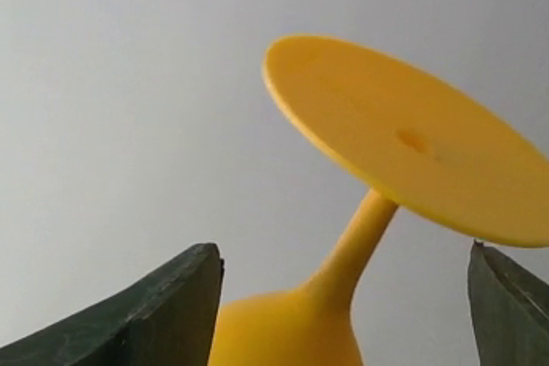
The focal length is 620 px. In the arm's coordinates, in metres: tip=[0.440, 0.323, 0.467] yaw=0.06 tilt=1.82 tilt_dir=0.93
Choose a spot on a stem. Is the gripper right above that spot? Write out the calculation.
Stem: pixel (331, 285)
Going straight down, the gripper lands at: (345, 256)
Offset right in the image ≈ -0.009 m
Offset up in the image ≈ 0.003 m
Image right, in the arm's axes = (cos(yaw), sin(yaw)) = (cos(0.06), sin(0.06)) = (0.998, 0.060)
Image up, in the arm's axes = (-sin(yaw), cos(yaw)) = (-0.060, 0.998)
Move = offset right × image right + offset up × image up = -0.009 × (0.998, 0.060) + 0.003 × (-0.060, 0.998) = (-0.009, 0.002) m
Goal = tip + move = (0.440, 0.323) + (-0.009, 0.002) = (0.431, 0.325) m
Distance to move = √((-0.009)² + 0.002²) = 0.009 m
Lined up (within 0.02 m)? 0.009 < 0.02, so yes
